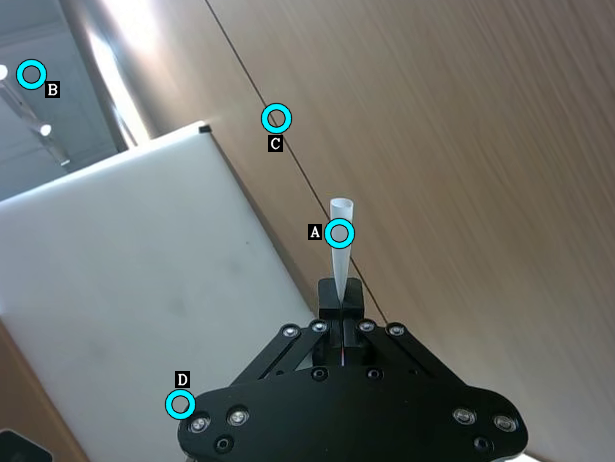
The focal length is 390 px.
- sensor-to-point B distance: 387.6 centimeters
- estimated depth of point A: 15.8 centimeters
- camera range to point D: 89.9 centimeters
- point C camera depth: 63.8 centimeters
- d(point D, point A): 89.4 centimeters
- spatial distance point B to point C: 441.1 centimeters
